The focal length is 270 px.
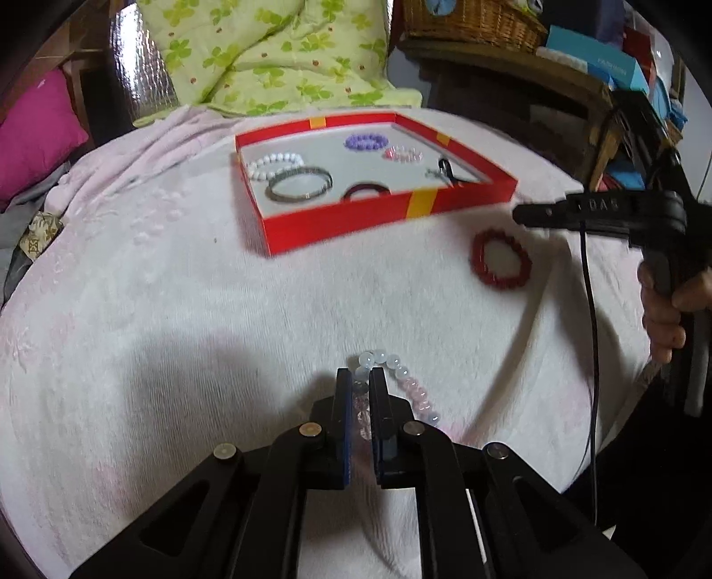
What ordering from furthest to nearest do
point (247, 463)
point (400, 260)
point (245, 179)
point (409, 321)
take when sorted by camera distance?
point (245, 179) → point (400, 260) → point (409, 321) → point (247, 463)

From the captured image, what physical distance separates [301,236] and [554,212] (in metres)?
0.187

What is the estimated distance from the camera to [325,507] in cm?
9.8

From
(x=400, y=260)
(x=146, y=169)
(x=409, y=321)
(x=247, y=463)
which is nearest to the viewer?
(x=247, y=463)

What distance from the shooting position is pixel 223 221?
0.729 feet

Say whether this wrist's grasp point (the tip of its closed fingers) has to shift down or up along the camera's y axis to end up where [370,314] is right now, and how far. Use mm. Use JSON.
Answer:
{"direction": "up", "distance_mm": 29}

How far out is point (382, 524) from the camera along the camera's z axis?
94 mm

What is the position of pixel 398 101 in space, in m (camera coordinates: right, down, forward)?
(0.115, -0.550, 0.581)

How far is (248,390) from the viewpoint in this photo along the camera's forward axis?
0.422ft

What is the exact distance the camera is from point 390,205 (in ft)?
0.637

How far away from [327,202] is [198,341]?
15.3 cm

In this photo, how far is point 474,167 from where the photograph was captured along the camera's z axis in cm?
28.4

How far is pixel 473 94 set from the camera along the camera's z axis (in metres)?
0.815

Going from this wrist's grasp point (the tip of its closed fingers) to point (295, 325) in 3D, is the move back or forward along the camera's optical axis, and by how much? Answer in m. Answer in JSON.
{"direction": "forward", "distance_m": 0.024}

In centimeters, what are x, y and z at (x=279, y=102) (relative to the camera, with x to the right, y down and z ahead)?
(-19.4, -51.7, 53.5)

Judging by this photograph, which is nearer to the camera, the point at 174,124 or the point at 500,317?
the point at 500,317

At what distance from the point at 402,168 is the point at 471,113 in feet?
3.092

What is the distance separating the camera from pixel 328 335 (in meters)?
0.151

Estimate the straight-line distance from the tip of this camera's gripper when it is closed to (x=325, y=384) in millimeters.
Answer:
16

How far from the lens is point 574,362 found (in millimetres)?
143

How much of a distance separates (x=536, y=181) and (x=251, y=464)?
47.9 cm

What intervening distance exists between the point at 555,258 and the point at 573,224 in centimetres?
6.5

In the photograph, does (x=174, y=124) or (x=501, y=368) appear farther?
(x=174, y=124)

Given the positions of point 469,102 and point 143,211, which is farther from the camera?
point 469,102

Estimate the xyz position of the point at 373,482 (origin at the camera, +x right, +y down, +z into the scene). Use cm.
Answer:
(0.8, 8.1, 10.6)

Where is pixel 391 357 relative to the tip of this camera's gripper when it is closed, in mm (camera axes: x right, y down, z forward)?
(19, -7, 12)

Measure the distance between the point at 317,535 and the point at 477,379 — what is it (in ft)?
0.379
